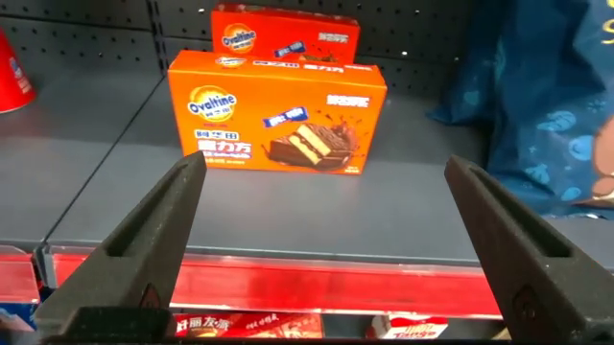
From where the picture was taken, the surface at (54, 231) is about 240 mm away.
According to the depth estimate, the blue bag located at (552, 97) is 275 mm from the camera.
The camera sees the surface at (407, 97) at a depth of 474 mm.
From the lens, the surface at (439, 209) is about 303 mm away.
